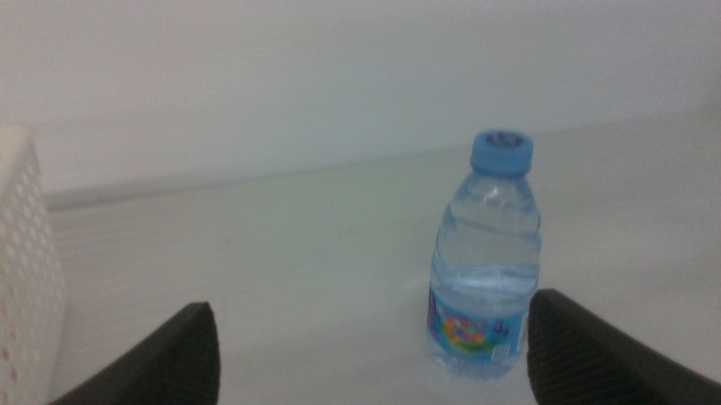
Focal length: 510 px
[request] Is it the spot at (29, 343) or the spot at (8, 119) that's farther from the camera?
[reply] the spot at (8, 119)
[request] Please tell me the depth of the spot at (224, 64) as seen from the camera.
[reply] 52 cm
[request] In this picture, how far from the camera is the spot at (274, 169)?
[reply] 60 cm
[request] in the picture how much farther away the spot at (552, 114) is than the spot at (384, 191)
[reply] 13 cm
[request] From the camera, how far is the spot at (290, 186)?
[reply] 58 cm
